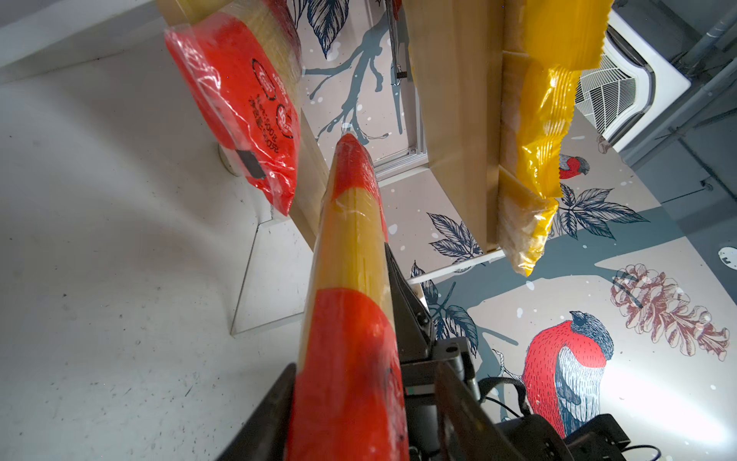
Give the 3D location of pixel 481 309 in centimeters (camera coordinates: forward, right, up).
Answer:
(72.2, 32.0, -22.1)

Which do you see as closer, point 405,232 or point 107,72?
point 107,72

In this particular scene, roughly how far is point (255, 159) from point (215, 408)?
0.882 ft

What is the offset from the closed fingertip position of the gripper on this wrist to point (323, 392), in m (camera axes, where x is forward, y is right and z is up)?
(-0.022, -0.011, 0.007)

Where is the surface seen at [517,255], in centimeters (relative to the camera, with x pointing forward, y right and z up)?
(24.7, 14.4, -2.7)

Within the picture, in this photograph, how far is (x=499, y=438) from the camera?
62 millimetres

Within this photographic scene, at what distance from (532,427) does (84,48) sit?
0.50 m

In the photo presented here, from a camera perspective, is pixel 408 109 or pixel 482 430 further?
pixel 408 109

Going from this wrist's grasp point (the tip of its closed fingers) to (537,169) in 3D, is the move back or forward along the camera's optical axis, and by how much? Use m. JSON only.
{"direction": "forward", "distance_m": 0.092}

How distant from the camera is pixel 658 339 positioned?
0.62 m

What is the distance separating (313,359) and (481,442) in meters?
0.05

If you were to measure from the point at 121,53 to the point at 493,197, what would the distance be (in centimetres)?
43.4

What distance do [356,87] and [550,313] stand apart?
2.460 feet

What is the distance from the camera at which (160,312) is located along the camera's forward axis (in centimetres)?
24.4

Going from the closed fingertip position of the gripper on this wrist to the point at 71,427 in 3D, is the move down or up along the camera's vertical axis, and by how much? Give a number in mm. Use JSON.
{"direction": "down", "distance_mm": 69}

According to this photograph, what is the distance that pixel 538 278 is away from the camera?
2.339 feet

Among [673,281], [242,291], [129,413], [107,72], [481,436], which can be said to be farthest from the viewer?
[673,281]

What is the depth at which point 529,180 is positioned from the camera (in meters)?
0.19

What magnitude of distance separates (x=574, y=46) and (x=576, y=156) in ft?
2.83

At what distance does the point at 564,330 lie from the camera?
664mm

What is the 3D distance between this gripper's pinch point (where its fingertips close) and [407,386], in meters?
0.09

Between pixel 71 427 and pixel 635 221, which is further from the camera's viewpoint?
pixel 635 221

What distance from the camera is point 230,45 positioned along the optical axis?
0.413ft

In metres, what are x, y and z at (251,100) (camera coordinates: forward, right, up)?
(0.130, -0.058, 0.058)

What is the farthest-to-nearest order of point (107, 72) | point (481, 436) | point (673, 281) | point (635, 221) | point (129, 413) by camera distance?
point (635, 221)
point (673, 281)
point (107, 72)
point (129, 413)
point (481, 436)

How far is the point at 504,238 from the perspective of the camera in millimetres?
264

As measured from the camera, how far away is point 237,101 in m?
0.12
